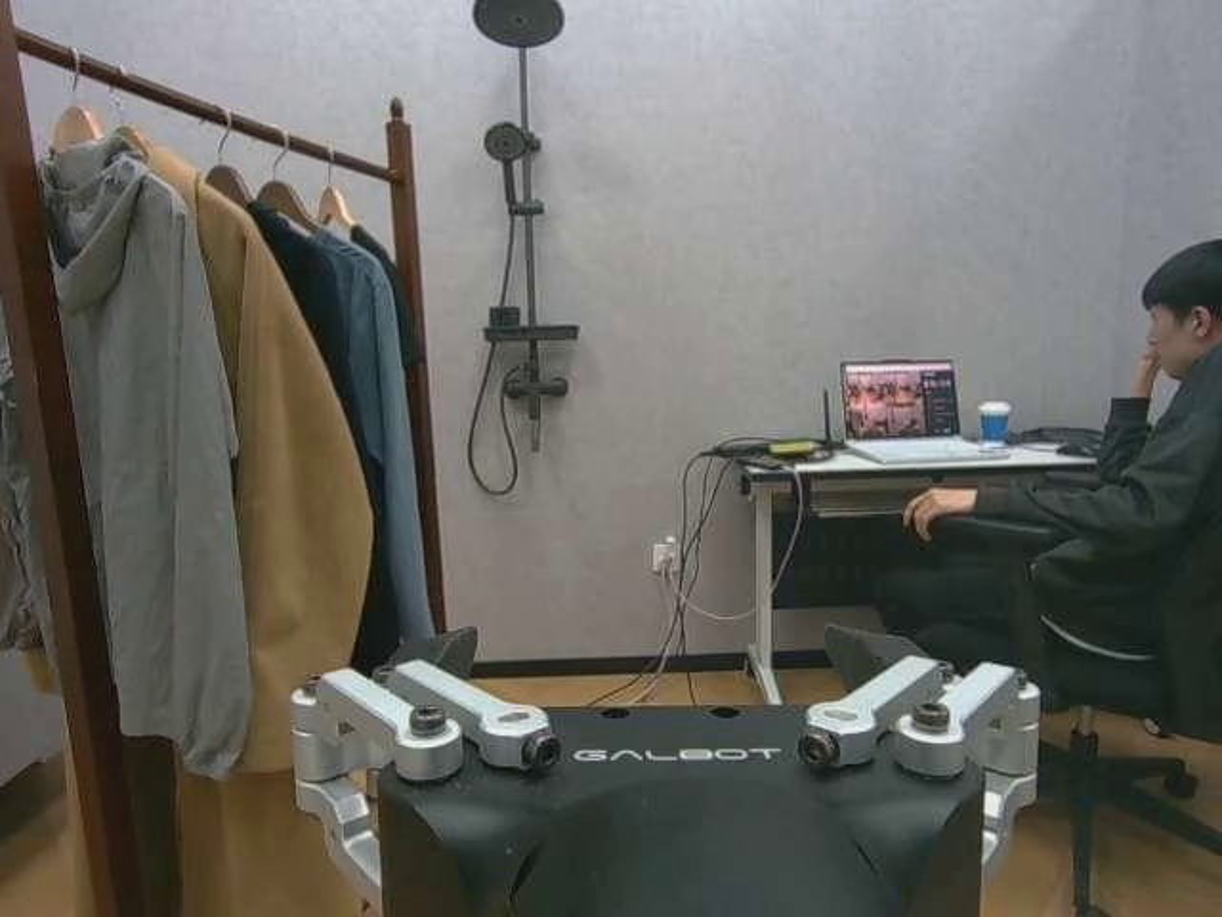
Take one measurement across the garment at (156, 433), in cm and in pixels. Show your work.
True size ~ 69.1 cm
Edge pixels: (114, 136), (204, 773)
Size in pixels = sqrt((204 - 114)**2 + (773 - 136)**2) = 643 px
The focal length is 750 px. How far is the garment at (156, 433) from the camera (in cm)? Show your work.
Depth = focal length * true size / size in pixels = 750 * 69.1 / 643 = 80.6 cm
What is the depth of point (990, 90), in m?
2.21
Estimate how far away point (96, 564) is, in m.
0.87
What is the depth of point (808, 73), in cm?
219.3
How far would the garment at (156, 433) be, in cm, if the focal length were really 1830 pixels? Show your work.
Depth = focal length * true size / size in pixels = 1830 * 69.1 / 643 = 196.7 cm
